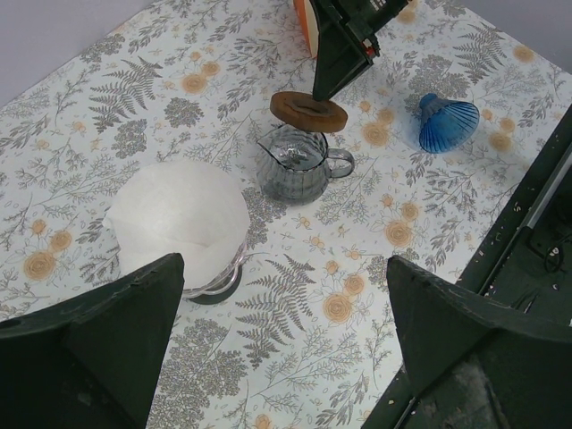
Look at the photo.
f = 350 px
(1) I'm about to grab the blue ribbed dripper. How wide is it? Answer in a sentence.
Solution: Edge to edge, the blue ribbed dripper spans 0.091 m.
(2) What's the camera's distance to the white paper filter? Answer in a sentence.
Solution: The camera sees the white paper filter at a depth of 0.293 m.
